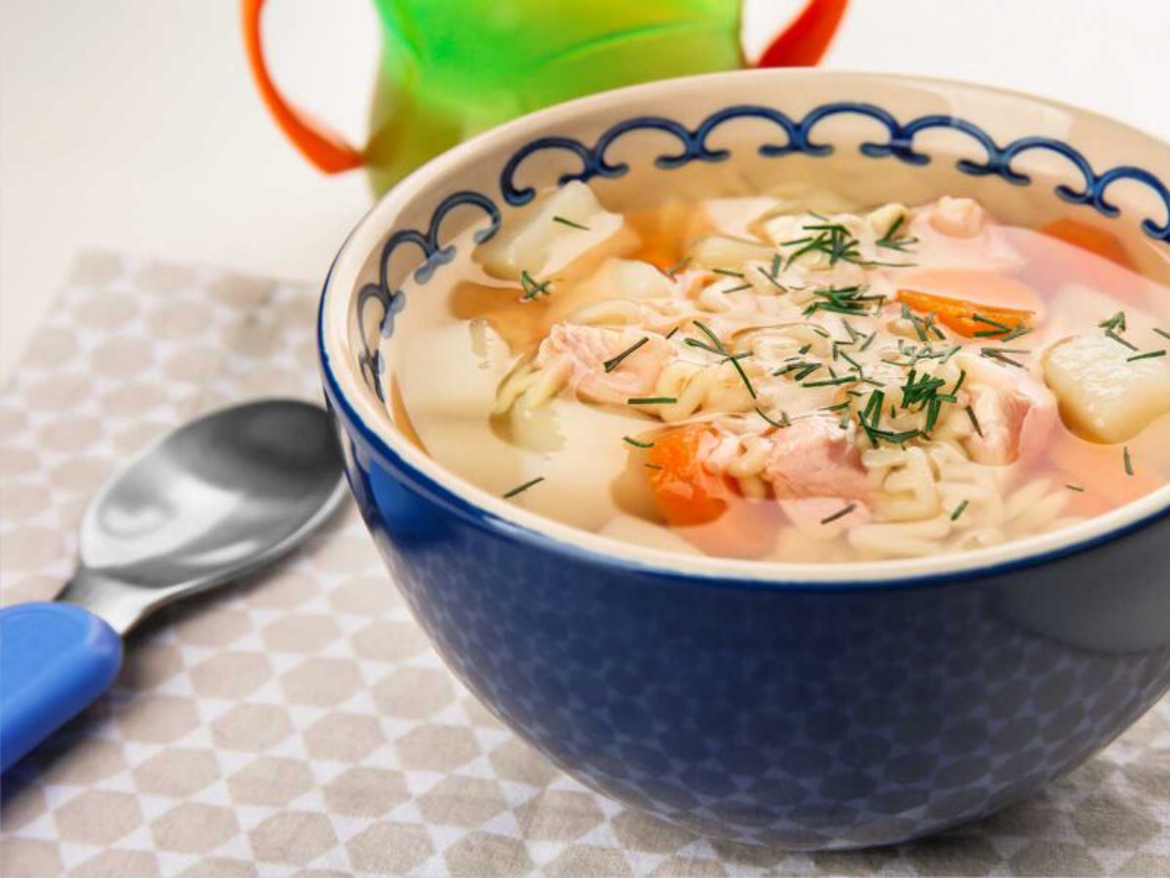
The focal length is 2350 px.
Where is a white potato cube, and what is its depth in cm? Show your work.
Pixel: (552, 234)
Endpoints: (481, 264), (619, 214)
Size in pixels = √((619 − 481)² + (264 − 214)²) = 147 px
True size ≈ 2.3 cm
Depth = focal length × true size ÷ size in pixels = 2350 × 2.3 ÷ 147 = 36.8 cm
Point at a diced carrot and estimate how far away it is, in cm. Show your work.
Pixel: (965, 313)
Endpoints: (898, 300), (1030, 327)
Size in pixels = √((1030 − 898)² + (327 − 300)²) = 135 px
True size ≈ 2.0 cm
Depth = focal length × true size ÷ size in pixels = 2350 × 2.0 ÷ 135 = 34.8 cm
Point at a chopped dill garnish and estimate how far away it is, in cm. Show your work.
Pixel: (723, 353)
Endpoints: (692, 322), (756, 394)
Size in pixels = √((756 − 692)² + (394 − 322)²) = 96 px
True size ≈ 1.4 cm
Depth = focal length × true size ÷ size in pixels = 2350 × 1.4 ÷ 96 = 34.3 cm
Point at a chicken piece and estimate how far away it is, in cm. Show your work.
Pixel: (600, 353)
Endpoints: (537, 351), (663, 368)
Size in pixels = √((663 − 537)² + (368 − 351)²) = 127 px
True size ≈ 1.8 cm
Depth = focal length × true size ÷ size in pixels = 2350 × 1.8 ÷ 127 = 33.3 cm
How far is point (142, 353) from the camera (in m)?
0.441
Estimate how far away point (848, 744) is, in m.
0.293
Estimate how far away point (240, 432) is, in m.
0.414
